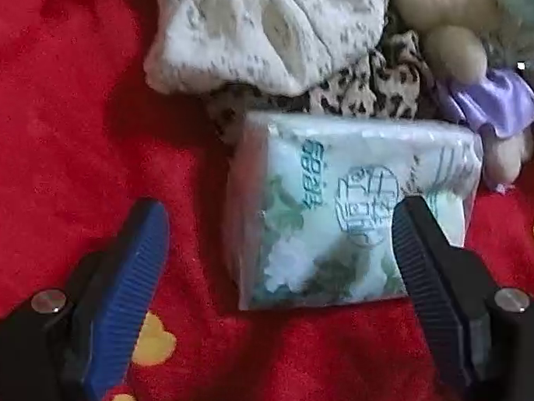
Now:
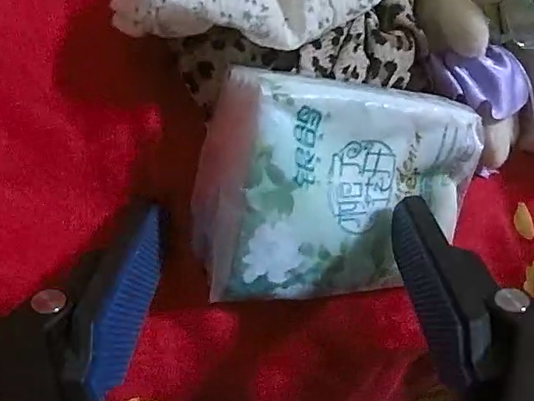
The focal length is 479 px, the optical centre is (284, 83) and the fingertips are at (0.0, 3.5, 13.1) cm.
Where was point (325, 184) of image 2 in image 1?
[332, 204]
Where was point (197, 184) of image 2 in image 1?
[225, 211]
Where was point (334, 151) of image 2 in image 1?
[339, 176]
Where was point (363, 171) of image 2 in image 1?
[368, 192]
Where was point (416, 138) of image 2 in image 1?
[414, 161]
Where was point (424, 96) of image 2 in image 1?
[423, 123]
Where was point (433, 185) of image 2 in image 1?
[438, 201]
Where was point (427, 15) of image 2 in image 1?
[431, 48]
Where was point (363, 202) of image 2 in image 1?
[371, 220]
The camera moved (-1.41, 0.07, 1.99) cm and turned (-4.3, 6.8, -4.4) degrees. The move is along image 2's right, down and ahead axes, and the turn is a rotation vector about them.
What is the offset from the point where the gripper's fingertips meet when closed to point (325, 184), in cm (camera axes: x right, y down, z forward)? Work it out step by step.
Same point in image 1: (332, 204)
Lens distortion: small
Without the rotation = (332, 204) rotated by (4.3, -6.8, 4.4) degrees = (267, 167)
Disparity in x = 267 - 325 = -58 px
Pixels from centre = 267 - 284 = -17 px
Depth = (focal length × move right - pixels from centre × move ahead) / disparity = (479 × (-1.41) - (-17) × 1.99) / (-58) = (-675.39 - (-33.83)) / (-58) = -641.56 / (-58) = 11.1 cm
Right of the camera = (x - centre x) × depth / focal length = (325 - 284) × 11.1 / 479 = 1.0 cm
Down from the camera = (y - centre y) × depth / focal length = (184 - 83) × 11.1 / 479 = 2.3 cm
From the fingertips = (right, down, depth) - fingertips = (1.0, 2.3, 11.1) - (0.0, 3.5, 13.1) = (1.0, -1.2, -2.0) cm
Between the fingers? maybe
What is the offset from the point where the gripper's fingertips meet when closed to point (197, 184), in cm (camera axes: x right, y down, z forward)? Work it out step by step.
Same point in image 1: (225, 211)
Lens distortion: small
Without the rotation = (225, 211) rotated by (4.3, -6.8, 4.4) degrees = (159, 169)
Disparity in x = 159 - 197 = -38 px
Pixels from centre = 159 - 284 = -125 px
Depth = (focal length × move right - pixels from centre × move ahead) / disparity = (479 × (-1.41) - (-125) × 1.99) / (-38) = (-675.39 - (-248.75)) / (-38) = -426.64 / (-38) = 11.2 cm
Right of the camera = (x - centre x) × depth / focal length = (197 - 284) × 11.2 / 479 = -2.0 cm
Down from the camera = (y - centre y) × depth / focal length = (184 - 83) × 11.2 / 479 = 2.4 cm
From the fingertips = (right, down, depth) - fingertips = (-2.0, 2.4, 11.2) - (0.0, 3.5, 13.1) = (-2.0, -1.1, -1.9) cm
Between the fingers? maybe
